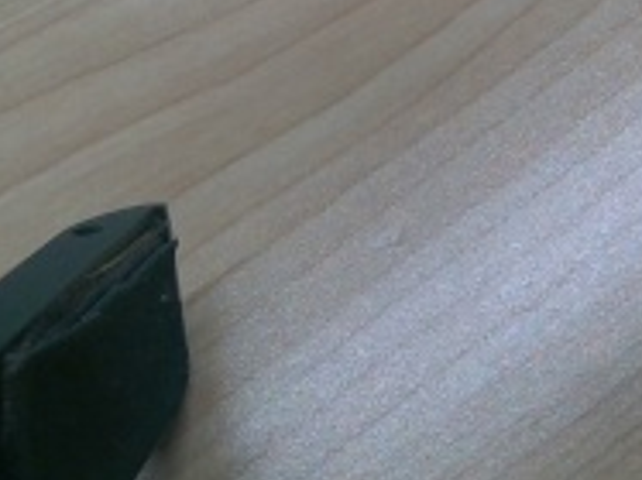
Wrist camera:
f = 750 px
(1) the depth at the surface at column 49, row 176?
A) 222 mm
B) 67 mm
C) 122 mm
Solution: C)
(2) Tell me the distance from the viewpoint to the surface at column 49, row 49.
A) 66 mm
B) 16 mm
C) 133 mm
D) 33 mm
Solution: C)
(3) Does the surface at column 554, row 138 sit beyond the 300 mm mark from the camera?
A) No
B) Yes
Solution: A)
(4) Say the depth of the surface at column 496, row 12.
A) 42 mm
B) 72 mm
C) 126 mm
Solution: C)
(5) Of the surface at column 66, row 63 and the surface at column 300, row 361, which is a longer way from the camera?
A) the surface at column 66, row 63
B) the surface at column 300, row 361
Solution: A)
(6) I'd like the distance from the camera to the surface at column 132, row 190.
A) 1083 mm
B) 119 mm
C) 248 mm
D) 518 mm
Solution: B)
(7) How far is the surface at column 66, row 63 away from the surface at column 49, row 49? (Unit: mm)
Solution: 5 mm
